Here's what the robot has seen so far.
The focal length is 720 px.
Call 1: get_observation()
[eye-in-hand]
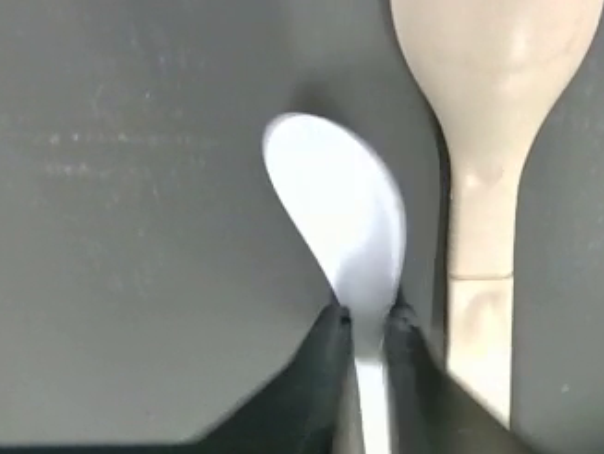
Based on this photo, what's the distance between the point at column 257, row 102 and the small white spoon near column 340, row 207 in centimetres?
It comes to 2.5 centimetres.
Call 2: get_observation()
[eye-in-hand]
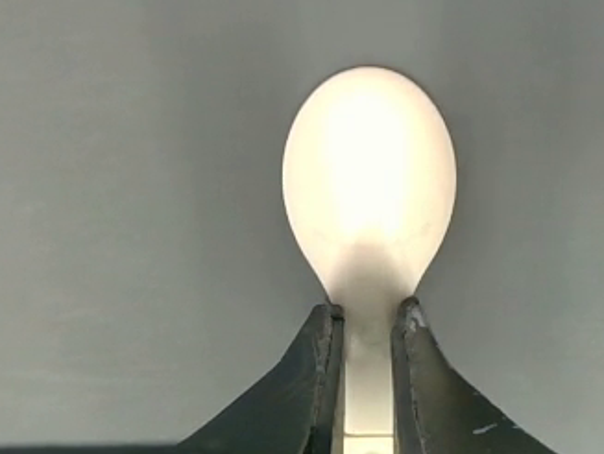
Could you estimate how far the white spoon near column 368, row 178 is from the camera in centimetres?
Maybe 13.6 centimetres.
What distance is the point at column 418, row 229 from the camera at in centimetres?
It's roughly 14.0 centimetres from the lens.
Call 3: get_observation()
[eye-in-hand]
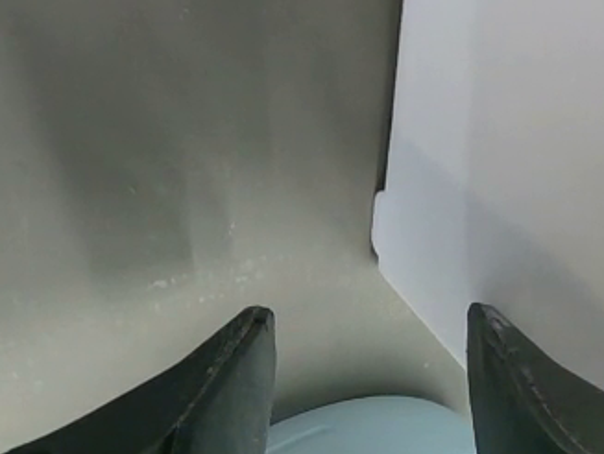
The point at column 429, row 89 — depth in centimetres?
14.5 centimetres or so.
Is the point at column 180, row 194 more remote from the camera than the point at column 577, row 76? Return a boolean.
true
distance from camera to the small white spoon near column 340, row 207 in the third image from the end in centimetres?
Roughly 13.6 centimetres from the viewpoint.
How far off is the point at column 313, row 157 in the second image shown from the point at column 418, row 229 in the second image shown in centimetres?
Just about 2.5 centimetres.
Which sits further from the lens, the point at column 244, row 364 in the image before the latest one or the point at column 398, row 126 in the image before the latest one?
I think the point at column 244, row 364 in the image before the latest one.
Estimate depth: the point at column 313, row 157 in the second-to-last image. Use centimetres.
That's 13.6 centimetres.
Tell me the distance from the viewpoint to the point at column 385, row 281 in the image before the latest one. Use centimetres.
About 14.3 centimetres from the camera.
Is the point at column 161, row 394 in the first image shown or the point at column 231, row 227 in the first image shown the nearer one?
The point at column 231, row 227 in the first image shown is the nearer one.
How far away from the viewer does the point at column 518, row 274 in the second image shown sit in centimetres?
Around 14.3 centimetres.
